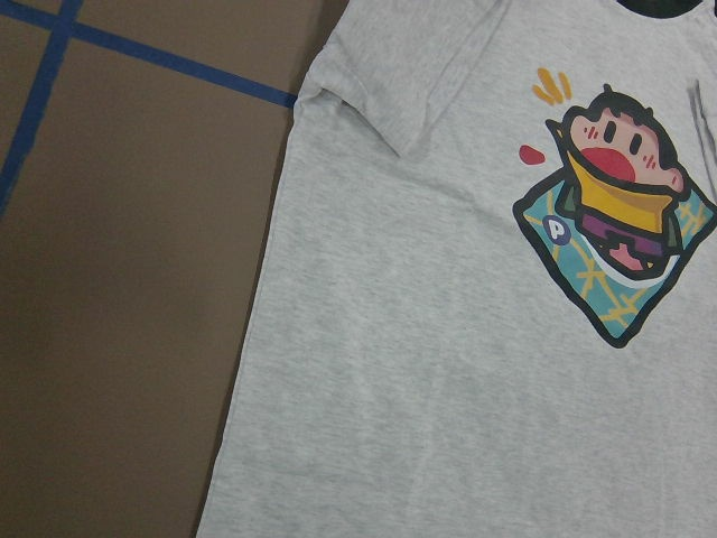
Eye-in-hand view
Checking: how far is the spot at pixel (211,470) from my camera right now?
Roughly 277 mm.
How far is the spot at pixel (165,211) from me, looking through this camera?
Roughly 291 mm.
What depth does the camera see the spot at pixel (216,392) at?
Roughly 282 mm.
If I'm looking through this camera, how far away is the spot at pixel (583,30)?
Roughly 436 mm.
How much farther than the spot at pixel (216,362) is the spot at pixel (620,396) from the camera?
Roughly 92 mm.
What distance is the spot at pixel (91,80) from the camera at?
Roughly 291 mm.
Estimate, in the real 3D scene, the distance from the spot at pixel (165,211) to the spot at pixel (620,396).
Roughly 333 mm.
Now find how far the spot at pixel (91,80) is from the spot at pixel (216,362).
Roughly 173 mm.
